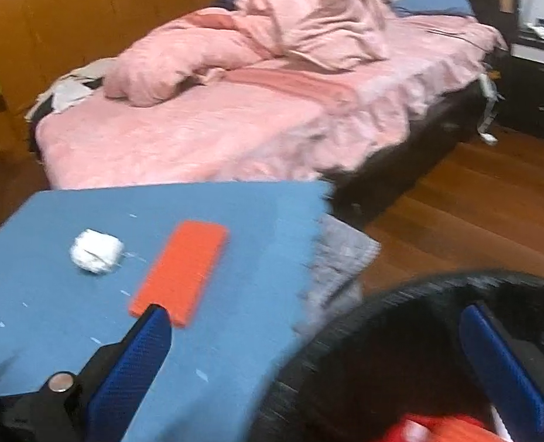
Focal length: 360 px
> What's the range from the camera to the surface at column 383, row 311?
272 millimeters
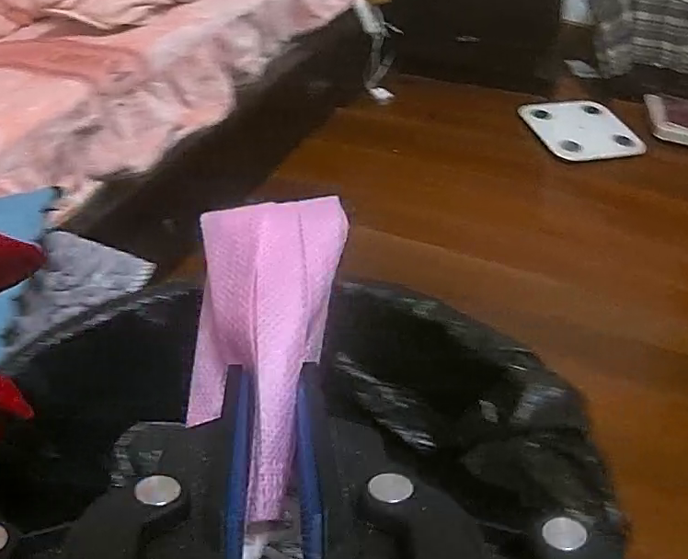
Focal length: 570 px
> What's the range from the camera to the surface at column 679, row 48?
1379 millimeters
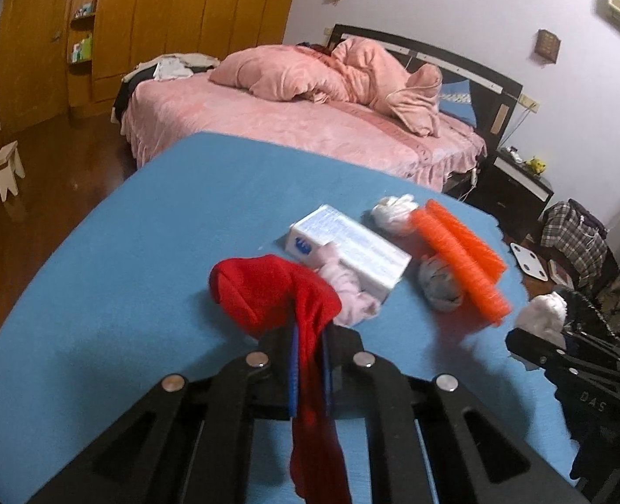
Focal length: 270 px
> What's the range from the camera to the surface at column 321, row 445?
69 millimeters
